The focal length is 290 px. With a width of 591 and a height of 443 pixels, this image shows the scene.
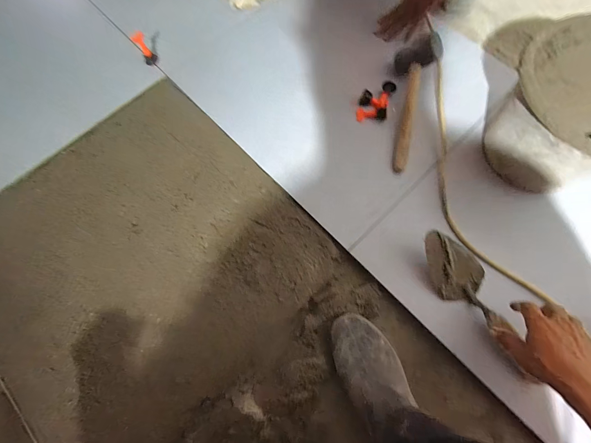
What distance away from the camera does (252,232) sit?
58.7 centimetres

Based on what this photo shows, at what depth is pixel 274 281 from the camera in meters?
0.556

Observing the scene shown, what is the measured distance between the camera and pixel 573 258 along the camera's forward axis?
0.553 m

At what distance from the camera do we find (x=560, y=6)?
2.545 feet

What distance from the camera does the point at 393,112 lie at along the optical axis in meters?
0.633

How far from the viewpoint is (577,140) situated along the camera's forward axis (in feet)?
1.329

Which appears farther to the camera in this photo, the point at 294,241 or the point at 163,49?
the point at 163,49

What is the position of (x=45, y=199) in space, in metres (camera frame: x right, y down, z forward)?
(-0.552, -0.048, 0.635)

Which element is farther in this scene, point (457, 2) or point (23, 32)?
point (23, 32)

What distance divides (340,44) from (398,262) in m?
0.544

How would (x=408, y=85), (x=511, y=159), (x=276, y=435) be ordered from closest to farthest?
(x=276, y=435) → (x=511, y=159) → (x=408, y=85)

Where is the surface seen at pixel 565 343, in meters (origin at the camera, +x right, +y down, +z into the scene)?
(0.340, 0.154, 0.363)

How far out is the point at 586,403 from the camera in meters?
0.306

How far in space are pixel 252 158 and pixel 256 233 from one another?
0.552ft

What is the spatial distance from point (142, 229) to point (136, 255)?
55mm

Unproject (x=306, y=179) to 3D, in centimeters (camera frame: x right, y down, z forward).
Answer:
(2.3, -9.0, 61.1)

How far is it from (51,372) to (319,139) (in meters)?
0.682

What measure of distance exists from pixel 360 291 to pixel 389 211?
0.171 metres

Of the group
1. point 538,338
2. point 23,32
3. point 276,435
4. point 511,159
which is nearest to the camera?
point 538,338

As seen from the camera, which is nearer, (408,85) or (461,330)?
(461,330)

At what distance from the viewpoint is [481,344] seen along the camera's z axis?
508 millimetres

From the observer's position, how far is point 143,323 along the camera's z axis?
54.5 cm

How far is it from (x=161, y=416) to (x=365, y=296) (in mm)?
425
